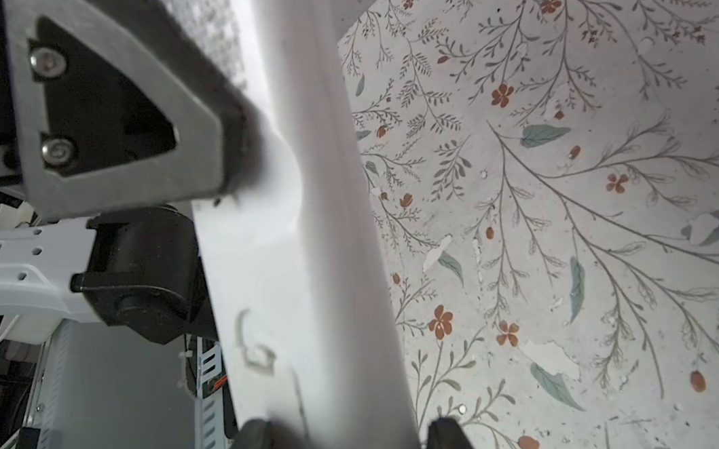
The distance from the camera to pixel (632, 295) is 24cm.
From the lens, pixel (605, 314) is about 25cm away.
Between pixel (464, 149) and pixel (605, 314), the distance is 15cm.
